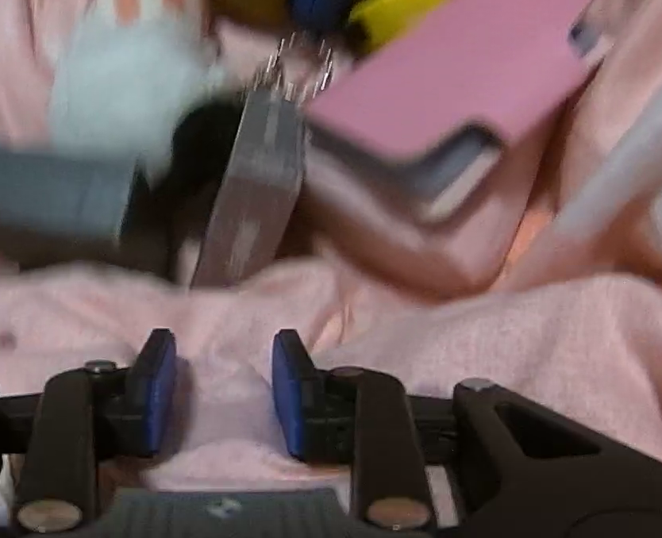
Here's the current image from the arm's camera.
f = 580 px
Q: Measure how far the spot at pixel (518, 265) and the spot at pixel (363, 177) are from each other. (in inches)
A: 2.4 inches.
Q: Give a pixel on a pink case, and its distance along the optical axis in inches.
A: (459, 90), 7.1 inches
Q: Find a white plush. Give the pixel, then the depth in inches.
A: (133, 66), 8.2 inches
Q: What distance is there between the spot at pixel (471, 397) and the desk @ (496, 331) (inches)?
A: This image doesn't seem to have a desk in it.
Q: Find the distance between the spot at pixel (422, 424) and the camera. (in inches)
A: 3.6 inches.
